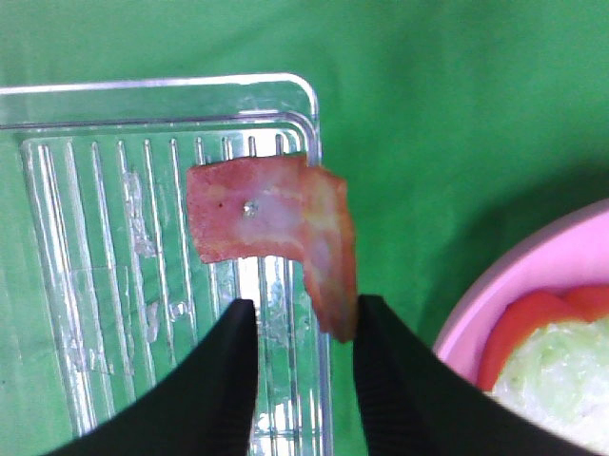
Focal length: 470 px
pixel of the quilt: not in view
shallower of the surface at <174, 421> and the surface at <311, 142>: surface at <174, 421>
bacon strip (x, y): <267, 223>
